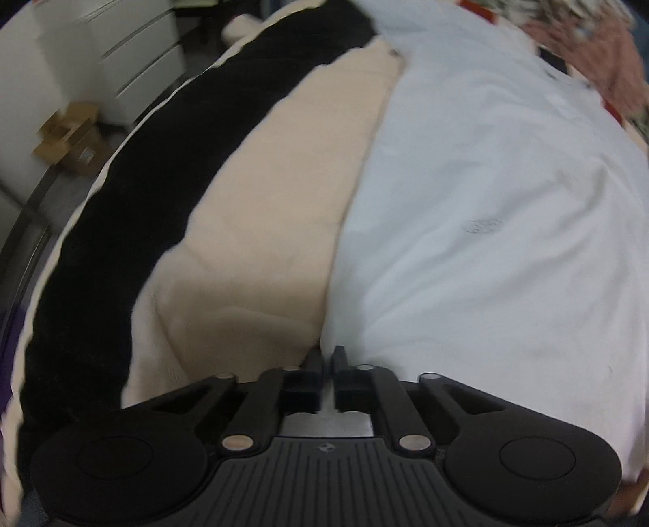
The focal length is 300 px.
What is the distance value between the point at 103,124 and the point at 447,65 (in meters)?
1.360

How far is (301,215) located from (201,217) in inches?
2.69

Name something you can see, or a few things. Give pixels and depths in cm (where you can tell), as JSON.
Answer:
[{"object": "striped blanket", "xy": [264, 203], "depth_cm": 19.8}, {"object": "cardboard box", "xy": [69, 138]}, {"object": "white T-shirt", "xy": [487, 203], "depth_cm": 22.1}]

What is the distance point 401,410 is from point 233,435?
4.4cm

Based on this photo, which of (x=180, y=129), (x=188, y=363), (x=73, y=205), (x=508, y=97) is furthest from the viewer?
(x=73, y=205)

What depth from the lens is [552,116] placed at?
10.92 inches

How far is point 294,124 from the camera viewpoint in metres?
0.216

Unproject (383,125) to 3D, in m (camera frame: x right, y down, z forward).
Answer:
(0.050, -0.140, 0.241)

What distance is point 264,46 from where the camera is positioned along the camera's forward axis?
238 mm

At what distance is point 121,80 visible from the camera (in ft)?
2.092

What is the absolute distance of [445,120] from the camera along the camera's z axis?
0.254 metres

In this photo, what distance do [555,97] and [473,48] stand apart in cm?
14.3

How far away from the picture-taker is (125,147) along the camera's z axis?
193 mm

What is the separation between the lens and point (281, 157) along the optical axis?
0.684ft

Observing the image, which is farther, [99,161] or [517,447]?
[99,161]

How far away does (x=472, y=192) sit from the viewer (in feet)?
0.729

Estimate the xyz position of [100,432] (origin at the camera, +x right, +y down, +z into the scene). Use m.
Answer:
(-0.056, 0.037, 0.052)

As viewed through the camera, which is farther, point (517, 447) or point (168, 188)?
point (168, 188)
